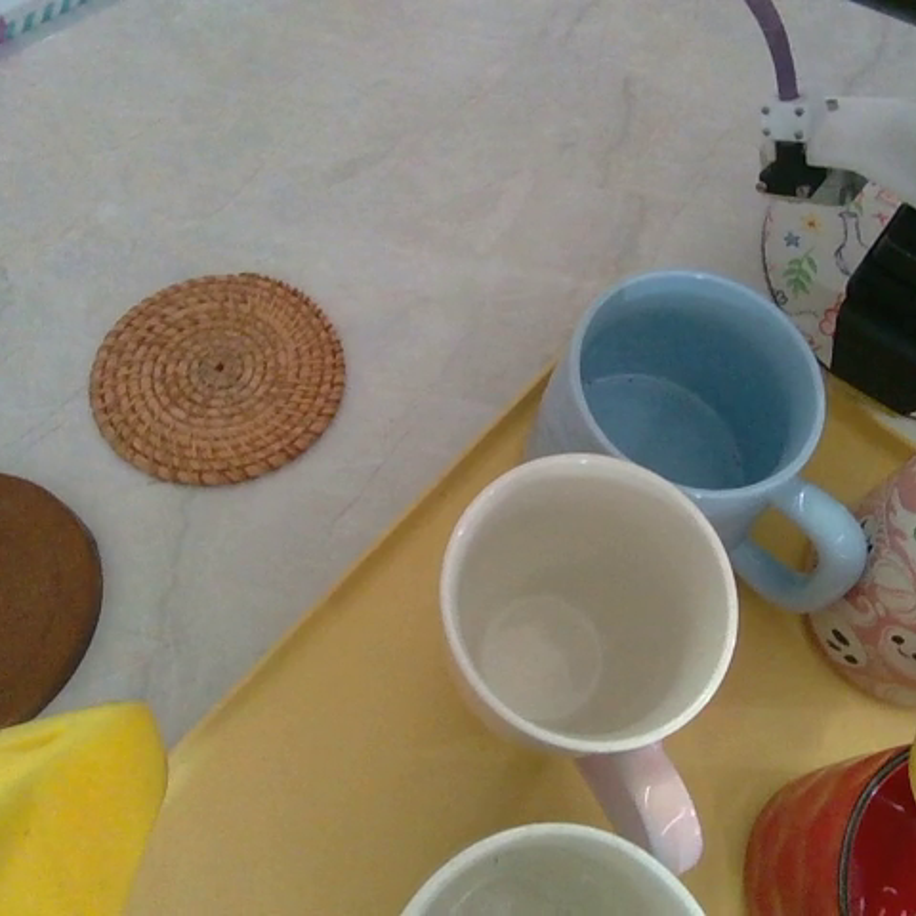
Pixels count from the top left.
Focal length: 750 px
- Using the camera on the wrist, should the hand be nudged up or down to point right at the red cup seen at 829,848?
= down
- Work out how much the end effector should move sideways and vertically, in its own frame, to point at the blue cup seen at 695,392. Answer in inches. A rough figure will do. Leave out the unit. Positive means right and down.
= (3, 2)
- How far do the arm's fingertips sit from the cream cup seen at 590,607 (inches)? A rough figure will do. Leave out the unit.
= 8
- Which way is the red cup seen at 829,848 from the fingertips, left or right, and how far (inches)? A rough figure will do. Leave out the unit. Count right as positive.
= 3
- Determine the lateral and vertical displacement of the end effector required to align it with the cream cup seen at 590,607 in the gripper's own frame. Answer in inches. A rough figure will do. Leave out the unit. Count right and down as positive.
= (1, 4)
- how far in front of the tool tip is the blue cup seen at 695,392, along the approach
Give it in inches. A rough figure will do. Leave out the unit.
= 10
